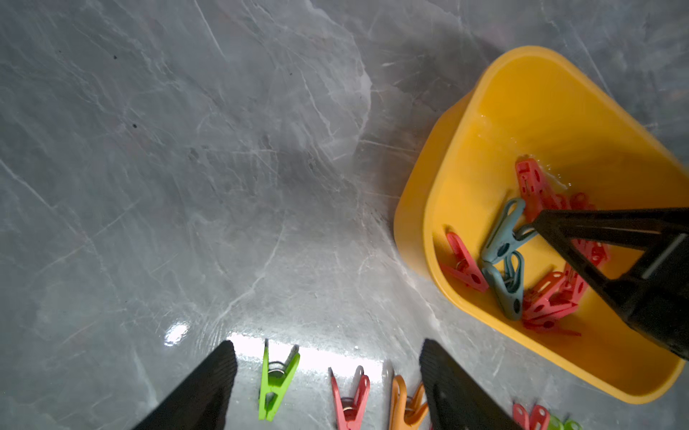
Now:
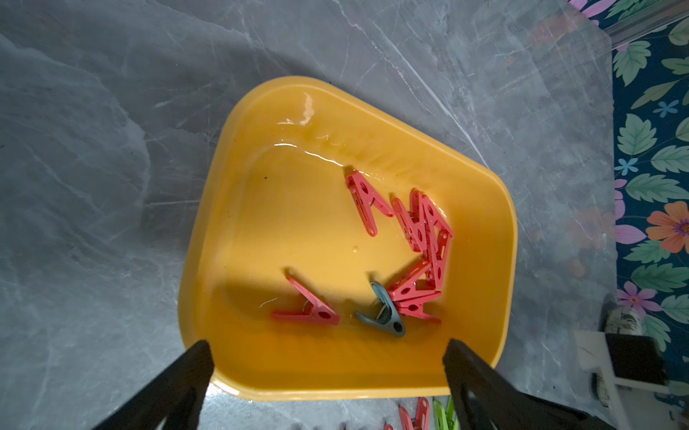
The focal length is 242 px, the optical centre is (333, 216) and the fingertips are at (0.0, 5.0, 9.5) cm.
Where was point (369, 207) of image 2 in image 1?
[537, 196]
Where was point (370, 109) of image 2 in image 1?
[594, 89]
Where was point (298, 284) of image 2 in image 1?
[459, 242]
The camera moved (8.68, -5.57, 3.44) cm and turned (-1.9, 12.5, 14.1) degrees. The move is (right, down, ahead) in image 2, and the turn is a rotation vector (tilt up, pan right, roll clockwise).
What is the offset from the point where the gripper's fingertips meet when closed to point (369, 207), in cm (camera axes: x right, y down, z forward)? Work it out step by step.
Match in image 1: (537, 196)
Lens distortion: small
Without the rotation = (537, 196) rotated by (1.9, -12.5, -14.1) degrees = (451, 154)
Shift in x = 451 − 369 = 82 px
Pixels from centre = 451 − 333 = 118 px
Depth = (focal length × move right − pixels from centre × move ahead) ÷ shift = (242 × 8.68 − 118 × 3.44) ÷ 82 = (2100.56 − 405.92) ÷ 82 = 1694.64 ÷ 82 = 20.7 cm
Right of the camera = (x − centre x) × depth ÷ focal length = (369 − 333) × 20.7 ÷ 242 = 3.1 cm
Down from the camera = (y − centre y) × depth ÷ focal length = (207 − 216) × 20.7 ÷ 242 = -0.8 cm
Offset = (right, down, depth) − fingertips = (3.1, -0.8, 20.7) − (0.0, 5.0, 9.5) = (3.1, -5.8, 11.2) cm
Between the fingers? no
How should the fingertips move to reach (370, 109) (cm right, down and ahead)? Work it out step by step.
Match in image 1: (594, 89)
Lens distortion: small
Without the rotation = (594, 89) rotated by (1.9, -12.5, -14.1) degrees = (473, 55)
Shift in x = 473 − 370 = 103 px
Pixels from centre = 473 − 333 = 140 px
Depth = (focal length × move right − pixels from centre × move ahead) ÷ shift = (242 × 8.68 − 140 × 3.44) ÷ 103 = (2100.56 − 481.6) ÷ 103 = 1618.96 ÷ 103 = 15.7 cm
Right of the camera ≈ 2.4 cm
Down from the camera ≈ -6.5 cm
Offset = (right, down, depth) − fingertips = (2.4, -6.5, 15.7) − (0.0, 5.0, 9.5) = (2.4, -11.5, 6.2) cm
Between the fingers? no
